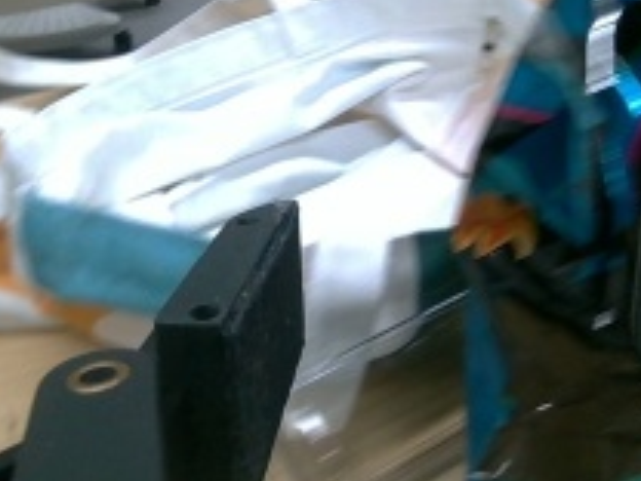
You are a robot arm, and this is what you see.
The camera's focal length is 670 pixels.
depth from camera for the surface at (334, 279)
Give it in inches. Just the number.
8.2
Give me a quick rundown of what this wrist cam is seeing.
A black gripper part pokes in from the lower left, in front of a crumpled white item with a teal band. On the right there's a shiny, mostly blue and dark printed item with an orange detail. A wood-toned surface shows underneath, and the whole view is fairly blurry.
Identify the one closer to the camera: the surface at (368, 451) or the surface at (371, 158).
surface at (368, 451)
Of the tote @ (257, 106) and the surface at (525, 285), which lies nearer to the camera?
surface at (525, 285)
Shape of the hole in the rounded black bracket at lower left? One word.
Round
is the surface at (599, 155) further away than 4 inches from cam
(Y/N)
Y
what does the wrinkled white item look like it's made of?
It looks like fabric or a soft, flexible sheet material.
